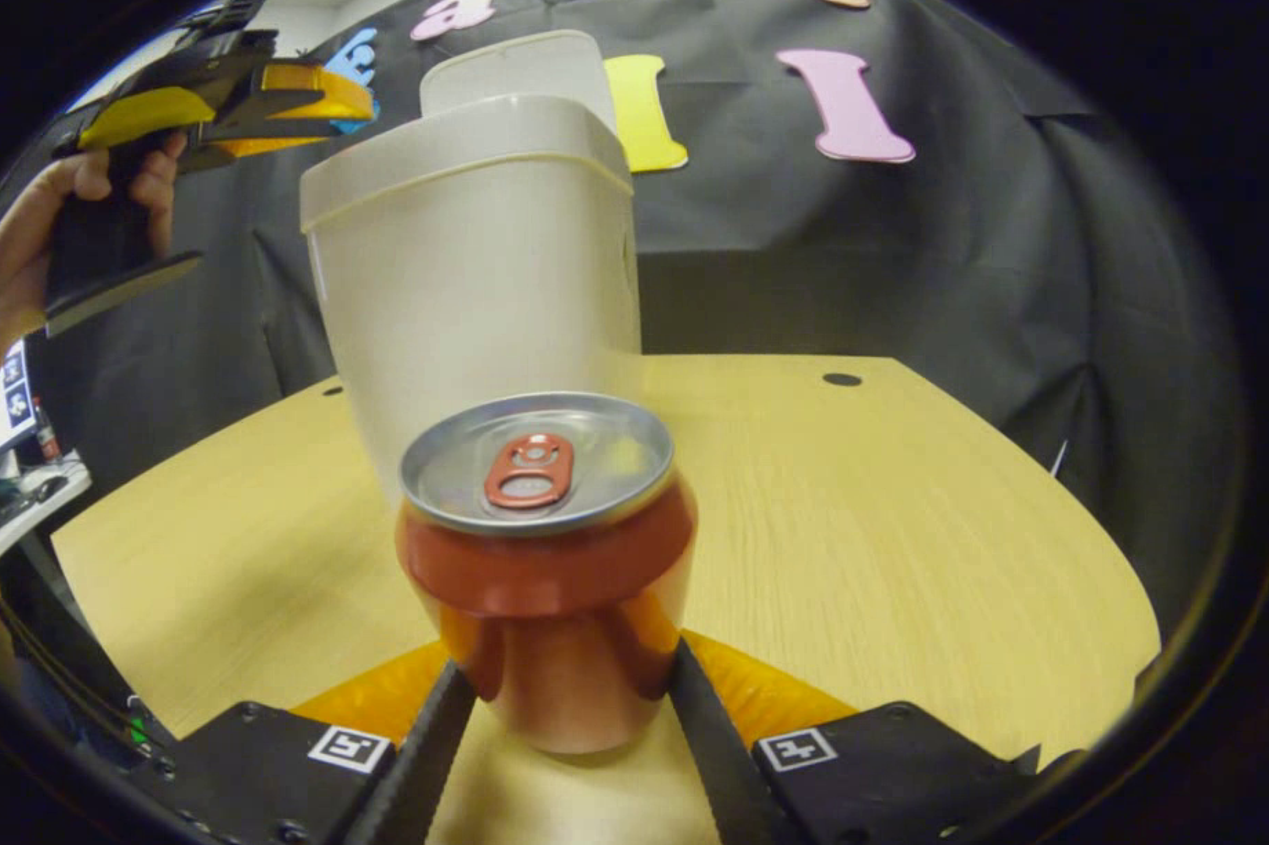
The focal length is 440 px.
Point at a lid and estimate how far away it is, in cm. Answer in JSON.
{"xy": [545, 462], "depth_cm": 9.0}
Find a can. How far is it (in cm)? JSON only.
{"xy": [545, 531], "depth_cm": 7.4}
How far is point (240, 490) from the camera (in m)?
0.391
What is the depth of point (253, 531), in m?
0.311
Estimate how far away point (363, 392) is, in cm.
26.0
